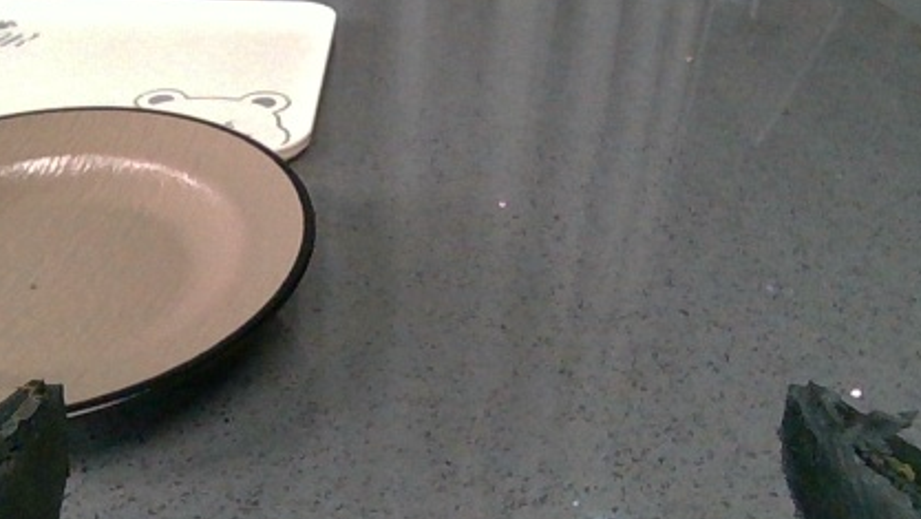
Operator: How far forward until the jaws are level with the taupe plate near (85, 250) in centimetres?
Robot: 25.4 centimeters
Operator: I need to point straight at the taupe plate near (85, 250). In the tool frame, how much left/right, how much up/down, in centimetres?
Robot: left: 12.0 centimeters, down: 14.1 centimeters
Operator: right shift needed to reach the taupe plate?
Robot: nope
